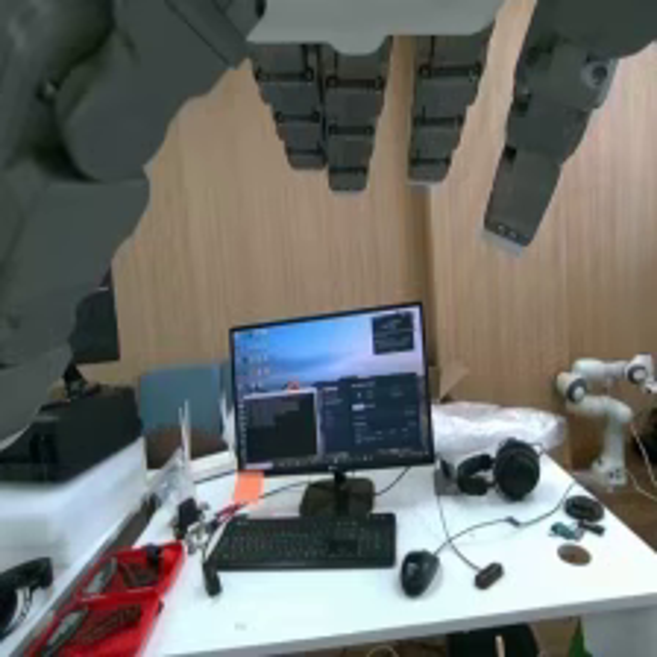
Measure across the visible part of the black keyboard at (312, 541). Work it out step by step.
Actual size ≈ 43.1 cm
Opposite edges: (218, 544), (394, 540)
Apparent size = √((394 − 218)² + (544 − 540)²) = 176 px
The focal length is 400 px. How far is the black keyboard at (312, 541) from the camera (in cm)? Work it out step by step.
Depth = focal length × actual size ÷ apparent size = 400 × 43.1 ÷ 176 = 98.0 cm
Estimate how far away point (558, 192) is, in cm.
254.2
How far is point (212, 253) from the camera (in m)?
2.811
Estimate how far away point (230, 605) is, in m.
0.820
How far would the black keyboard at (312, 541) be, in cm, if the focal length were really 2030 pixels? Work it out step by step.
Depth = focal length × actual size ÷ apparent size = 2030 × 43.1 ÷ 176 = 497.1 cm
